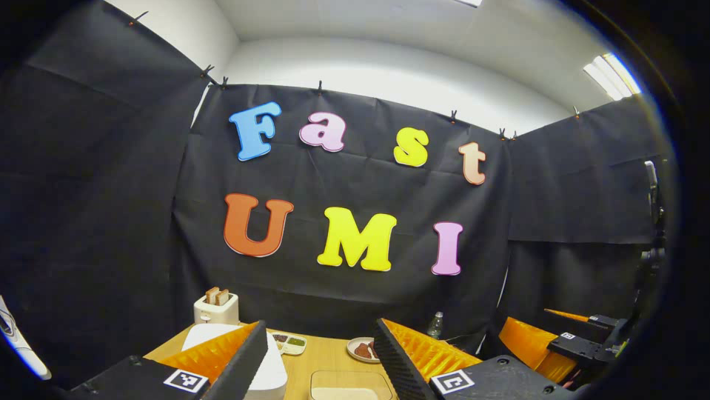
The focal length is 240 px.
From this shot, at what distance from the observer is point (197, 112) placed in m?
0.93

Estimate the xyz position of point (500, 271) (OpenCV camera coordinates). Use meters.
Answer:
(0.719, 0.365, 0.939)

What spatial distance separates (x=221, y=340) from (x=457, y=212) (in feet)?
3.67

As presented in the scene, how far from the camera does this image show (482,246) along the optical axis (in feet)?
3.28

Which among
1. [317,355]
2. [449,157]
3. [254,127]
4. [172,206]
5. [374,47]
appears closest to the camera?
[317,355]

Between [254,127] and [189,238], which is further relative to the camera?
[254,127]

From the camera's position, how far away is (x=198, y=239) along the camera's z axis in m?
0.86

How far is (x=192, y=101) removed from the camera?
856 mm

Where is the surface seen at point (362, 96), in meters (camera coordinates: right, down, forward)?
(0.051, -0.610, 1.123)

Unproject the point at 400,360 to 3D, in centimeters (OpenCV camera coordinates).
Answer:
(2.6, 9.0, 9.2)

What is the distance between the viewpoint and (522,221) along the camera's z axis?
96.3 centimetres

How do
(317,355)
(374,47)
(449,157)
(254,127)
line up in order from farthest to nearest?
(374,47) → (449,157) → (254,127) → (317,355)

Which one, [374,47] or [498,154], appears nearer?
[498,154]

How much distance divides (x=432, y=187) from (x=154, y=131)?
50.16 inches

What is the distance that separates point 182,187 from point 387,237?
38.43 inches

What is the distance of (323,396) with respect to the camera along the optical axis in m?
0.40

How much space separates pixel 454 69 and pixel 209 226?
1932 mm

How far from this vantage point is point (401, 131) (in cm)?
111.4

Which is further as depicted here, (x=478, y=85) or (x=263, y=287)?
(x=478, y=85)

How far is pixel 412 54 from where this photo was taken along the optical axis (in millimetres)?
1354

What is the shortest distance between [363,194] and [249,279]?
66.4cm

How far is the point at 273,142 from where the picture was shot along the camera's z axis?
1029mm

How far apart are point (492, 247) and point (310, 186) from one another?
92.1 centimetres
